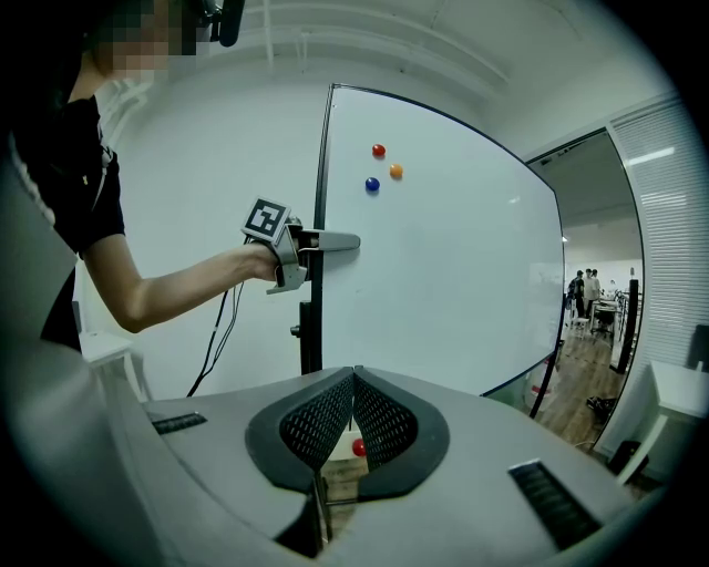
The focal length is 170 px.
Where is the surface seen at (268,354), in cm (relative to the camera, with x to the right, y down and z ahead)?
(-50.9, 43.5, 87.6)

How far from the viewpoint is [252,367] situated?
2.783 ft

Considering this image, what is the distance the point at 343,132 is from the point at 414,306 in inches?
15.78

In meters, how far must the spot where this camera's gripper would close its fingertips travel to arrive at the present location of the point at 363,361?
0.24

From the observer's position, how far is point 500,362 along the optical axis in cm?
39.7

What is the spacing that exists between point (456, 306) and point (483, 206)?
0.28 meters

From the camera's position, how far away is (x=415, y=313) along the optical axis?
1.090 feet

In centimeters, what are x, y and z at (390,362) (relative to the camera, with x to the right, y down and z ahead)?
(7.4, 17.2, 32.8)

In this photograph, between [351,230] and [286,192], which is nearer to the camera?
[351,230]

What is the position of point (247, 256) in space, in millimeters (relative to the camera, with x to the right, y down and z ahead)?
(-175, -40, 243)

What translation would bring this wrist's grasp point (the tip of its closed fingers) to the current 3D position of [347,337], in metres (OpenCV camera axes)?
(-0.008, 0.055, 0.204)

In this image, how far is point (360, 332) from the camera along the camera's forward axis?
31.4cm

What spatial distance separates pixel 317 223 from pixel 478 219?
0.39 m

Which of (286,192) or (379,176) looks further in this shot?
(286,192)

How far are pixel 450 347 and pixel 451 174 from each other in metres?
0.42

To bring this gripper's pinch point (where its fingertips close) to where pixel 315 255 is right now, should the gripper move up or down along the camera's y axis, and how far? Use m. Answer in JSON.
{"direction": "up", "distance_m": 0.099}

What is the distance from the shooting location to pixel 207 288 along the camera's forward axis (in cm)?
22.1

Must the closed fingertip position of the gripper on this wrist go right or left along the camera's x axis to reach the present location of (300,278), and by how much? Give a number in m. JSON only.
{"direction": "left", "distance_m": 0.086}

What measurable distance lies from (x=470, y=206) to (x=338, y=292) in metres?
0.38

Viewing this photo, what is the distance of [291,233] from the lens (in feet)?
0.85

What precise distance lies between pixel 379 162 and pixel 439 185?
14.7 cm

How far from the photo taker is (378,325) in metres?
0.32

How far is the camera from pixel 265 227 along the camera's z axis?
234 millimetres

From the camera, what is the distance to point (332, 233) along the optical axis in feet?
0.91

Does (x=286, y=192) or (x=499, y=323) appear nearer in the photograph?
(x=499, y=323)
